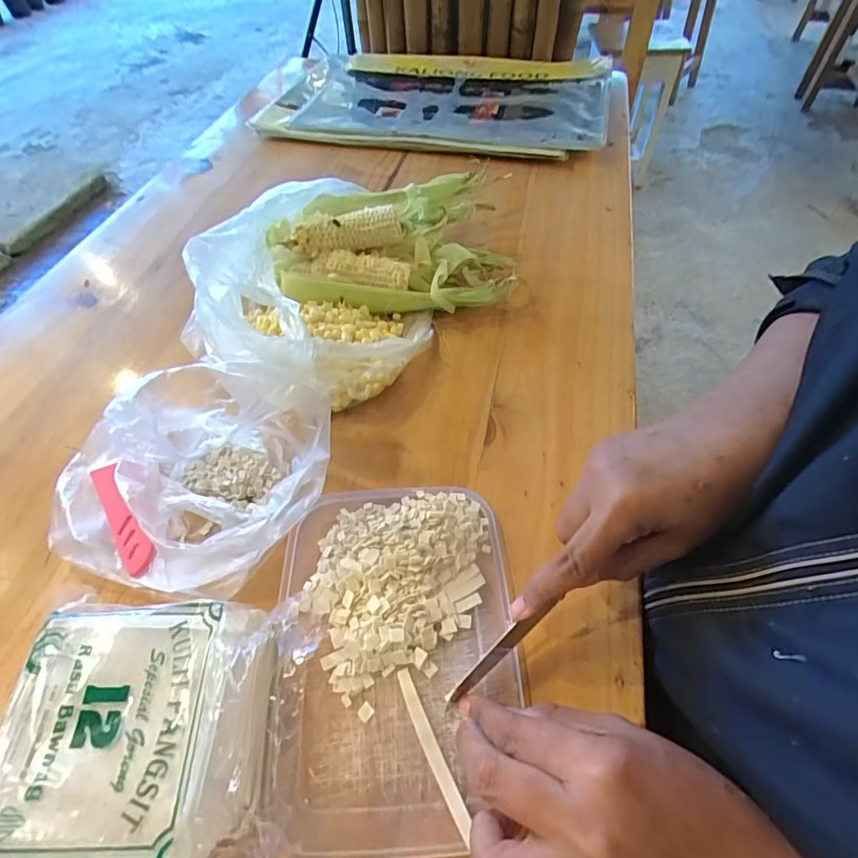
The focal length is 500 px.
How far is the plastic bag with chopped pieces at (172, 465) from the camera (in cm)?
31.7
